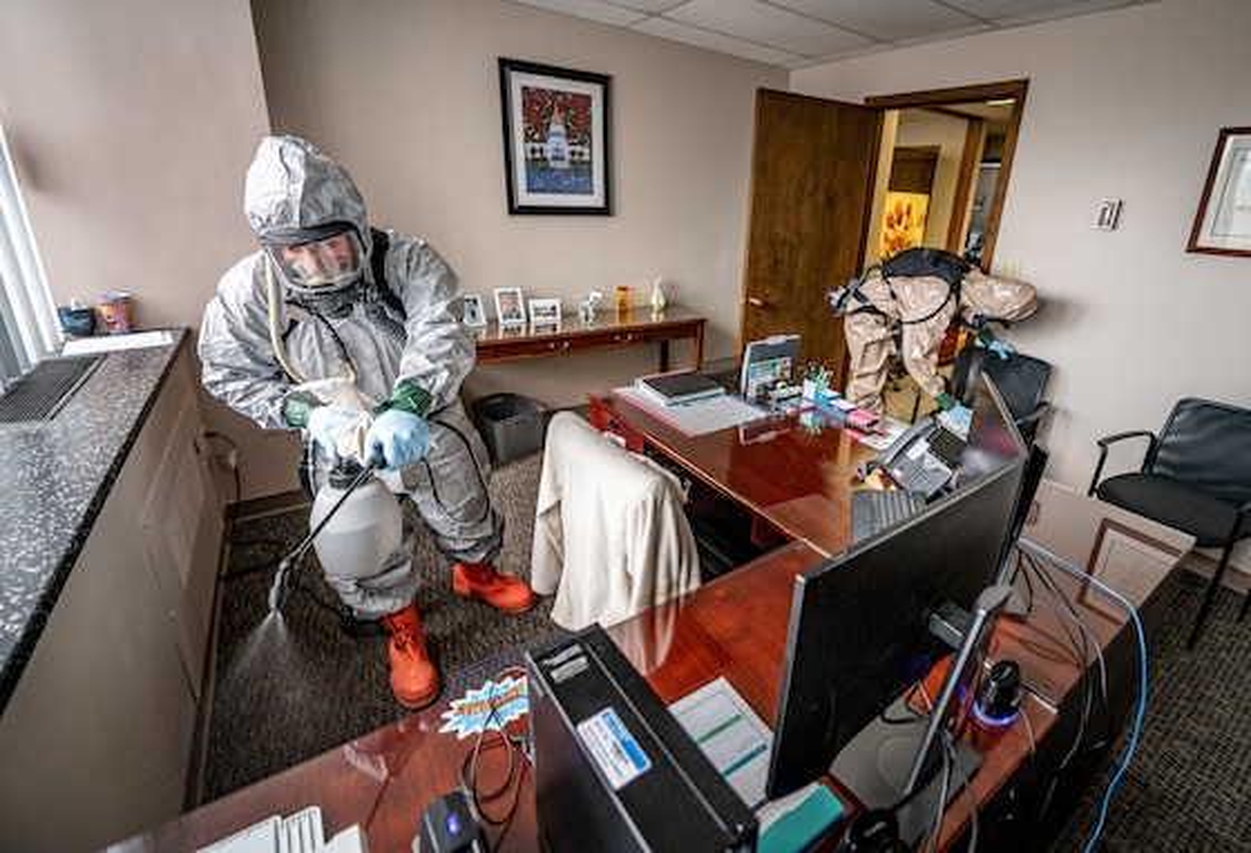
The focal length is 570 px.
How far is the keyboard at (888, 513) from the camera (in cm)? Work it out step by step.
Edge pixels: (851, 504), (926, 504)
Actual size across the view ≈ 17.4 cm
Size in the image = 926 - 851 = 75 px
Depth = focal length · actual size / size in the image = 570 · 17.4 / 75 = 132.2 cm
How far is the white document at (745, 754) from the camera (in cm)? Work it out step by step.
Edge pixels: (708, 682), (813, 842)
Actual size across the view ≈ 28.2 cm
Size in the image = √((813 - 708)² + (842 - 682)²) = 191 px
Depth = focal length · actual size / size in the image = 570 · 28.2 / 191 = 84.2 cm
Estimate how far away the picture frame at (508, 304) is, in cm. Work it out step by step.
Edge pixels: (510, 287), (510, 326)
Actual size across the view ≈ 22.3 cm
Size in the image = 326 - 287 = 39 px
Depth = focal length · actual size / size in the image = 570 · 22.3 / 39 = 325.9 cm
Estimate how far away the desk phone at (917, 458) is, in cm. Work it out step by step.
Edge pixels: (948, 427), (901, 489)
Actual size across the view ≈ 20.1 cm
Size in the image = √((948 - 901)² + (489 - 427)²) = 78 px
Depth = focal length · actual size / size in the image = 570 · 20.1 / 78 = 146.9 cm
